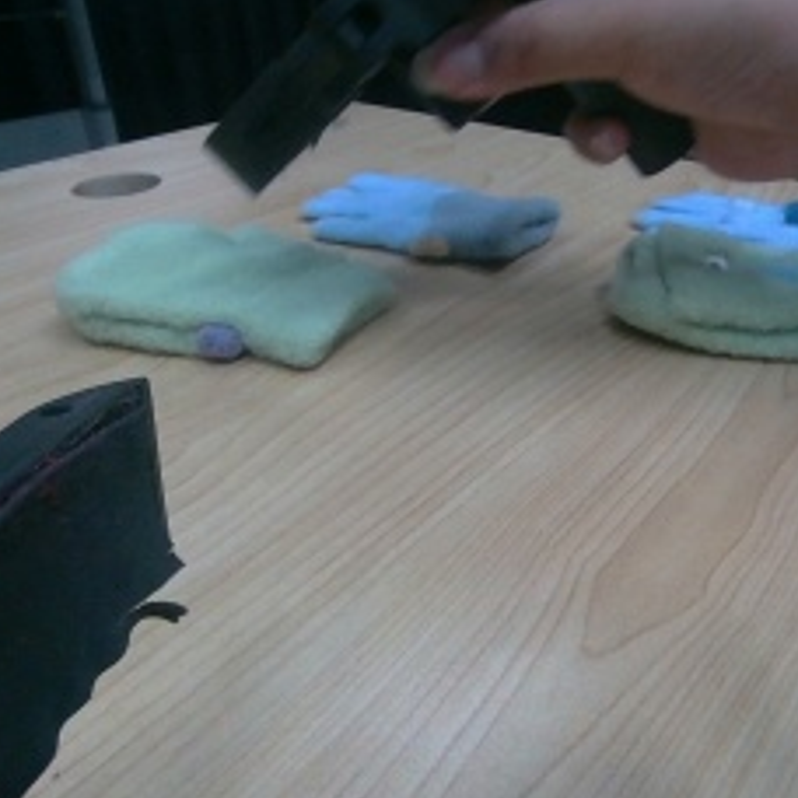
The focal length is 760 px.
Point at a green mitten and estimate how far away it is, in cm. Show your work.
Position in the image: (187, 288)
Edges: (57, 277), (385, 307)
Size in the image = sqrt((385 - 57)**2 + (307 - 277)**2) = 329 px
True size ~ 11.8 cm
Distance from the camera = focal length * true size / size in the image = 760 * 11.8 / 329 = 27.3 cm
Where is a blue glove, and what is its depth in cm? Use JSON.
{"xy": [418, 218], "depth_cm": 36.3}
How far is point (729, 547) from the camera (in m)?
0.189
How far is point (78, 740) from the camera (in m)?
0.143
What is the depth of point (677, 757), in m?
0.141
